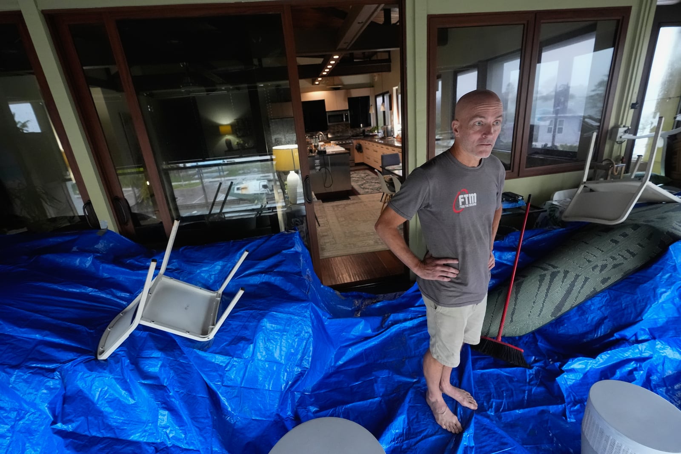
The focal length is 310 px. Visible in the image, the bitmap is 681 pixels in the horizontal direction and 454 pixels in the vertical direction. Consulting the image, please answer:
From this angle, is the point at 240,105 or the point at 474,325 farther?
the point at 240,105

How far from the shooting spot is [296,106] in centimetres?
225

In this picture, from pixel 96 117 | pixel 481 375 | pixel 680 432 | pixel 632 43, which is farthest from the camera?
pixel 632 43

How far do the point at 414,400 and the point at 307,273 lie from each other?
37.6 inches

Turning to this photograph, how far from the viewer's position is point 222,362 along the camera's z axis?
58.4 inches

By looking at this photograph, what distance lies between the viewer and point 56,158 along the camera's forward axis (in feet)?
7.09

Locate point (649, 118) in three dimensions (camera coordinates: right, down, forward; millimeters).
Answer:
(3221, -1136, 3215)

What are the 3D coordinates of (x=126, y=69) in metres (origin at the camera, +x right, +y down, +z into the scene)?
(-1.42, -1.05, 2.05)

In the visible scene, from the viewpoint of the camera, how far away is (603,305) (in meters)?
1.90

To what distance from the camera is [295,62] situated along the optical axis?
2.17 meters

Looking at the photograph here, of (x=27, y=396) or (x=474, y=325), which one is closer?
(x=27, y=396)

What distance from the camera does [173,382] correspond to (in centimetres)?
136

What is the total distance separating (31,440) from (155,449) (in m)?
0.41

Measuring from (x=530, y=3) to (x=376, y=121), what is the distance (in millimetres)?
7956

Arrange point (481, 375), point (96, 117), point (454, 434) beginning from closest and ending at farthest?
point (454, 434) < point (481, 375) < point (96, 117)

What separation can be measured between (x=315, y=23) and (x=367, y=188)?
3032 mm

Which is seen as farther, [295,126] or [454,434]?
[295,126]

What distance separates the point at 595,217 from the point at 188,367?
110 inches

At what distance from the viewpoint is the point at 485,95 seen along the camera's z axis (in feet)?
3.84

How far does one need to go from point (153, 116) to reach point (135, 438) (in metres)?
1.97

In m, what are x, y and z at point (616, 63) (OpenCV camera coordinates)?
(2.45, -1.46, 2.74)

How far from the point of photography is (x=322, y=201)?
5.80 metres

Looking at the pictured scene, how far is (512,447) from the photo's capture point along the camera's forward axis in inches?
55.7
